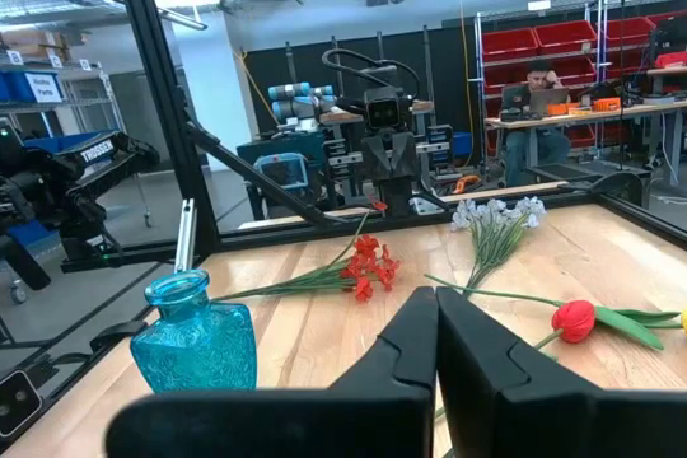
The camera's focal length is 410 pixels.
Which ways, and how much each, should the gripper shift so its fingertips land on the blue vase? (Unit: cm) Say it as you would aloud.
Answer:
Fifteen centimetres left, twelve centimetres down, fourteen centimetres forward.
Across and up/down, how far is the red tulip bud from where the TCP is pointing? (Unit: cm) Say it as you would aloud.
Answer:
Fifteen centimetres right, fifteen centimetres down.
How much does the wrist need to advance for the fingertips to be even with the red tulip bud? (Unit: cm) Say it as you would aloud.
Answer:
Twenty-three centimetres.
Does the green stem at x=532, y=298 lie on the left-hand or right-hand side of the gripper?
Answer:
Right.
Measured only along the gripper's pointing direction, how far away from the fingertips is the green stem at x=532, y=298? (Unit: cm) Say it as you would aloud.
Answer:
Thirty-one centimetres.
